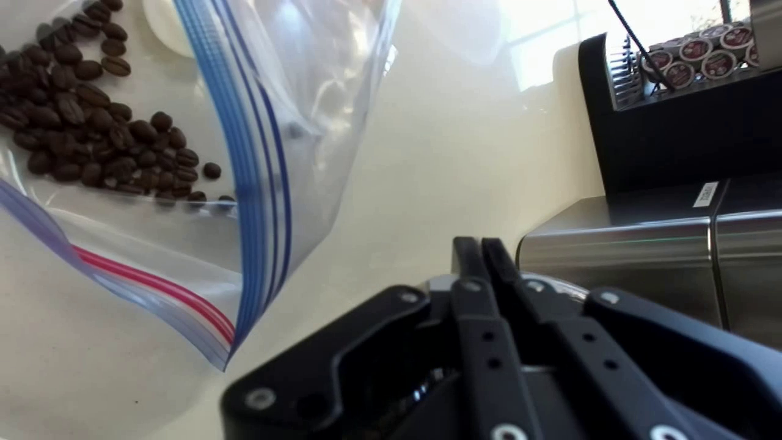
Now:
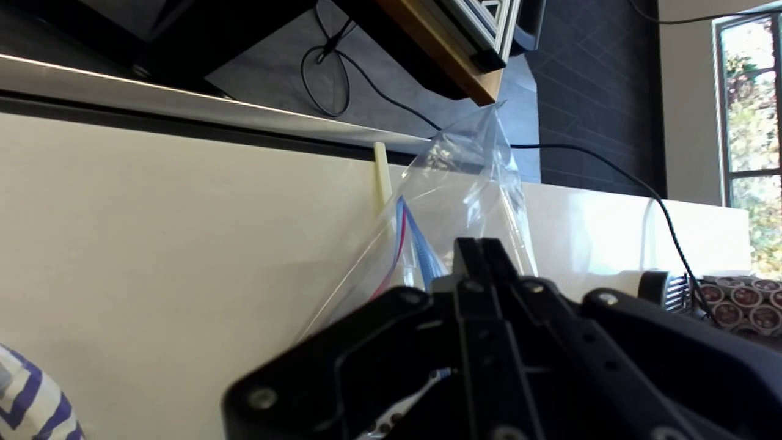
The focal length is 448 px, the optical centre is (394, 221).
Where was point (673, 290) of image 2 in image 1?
[616, 58]
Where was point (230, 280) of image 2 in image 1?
out of view
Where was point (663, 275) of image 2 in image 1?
[601, 39]
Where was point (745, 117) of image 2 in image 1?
out of view
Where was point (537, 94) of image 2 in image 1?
out of view
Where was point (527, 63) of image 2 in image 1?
out of view
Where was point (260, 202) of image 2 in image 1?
out of view
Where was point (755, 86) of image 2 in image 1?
out of view
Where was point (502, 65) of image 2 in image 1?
out of view
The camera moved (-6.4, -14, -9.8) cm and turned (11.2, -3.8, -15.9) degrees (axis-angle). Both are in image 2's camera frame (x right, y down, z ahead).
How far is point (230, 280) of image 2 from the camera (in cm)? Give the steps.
Match in image 1: out of view, so can't triangulate
Depth by eye ≈ 25.7 cm
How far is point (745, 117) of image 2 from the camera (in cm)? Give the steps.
Match in image 1: out of view, so can't triangulate
Depth by eye ≈ 366.1 cm
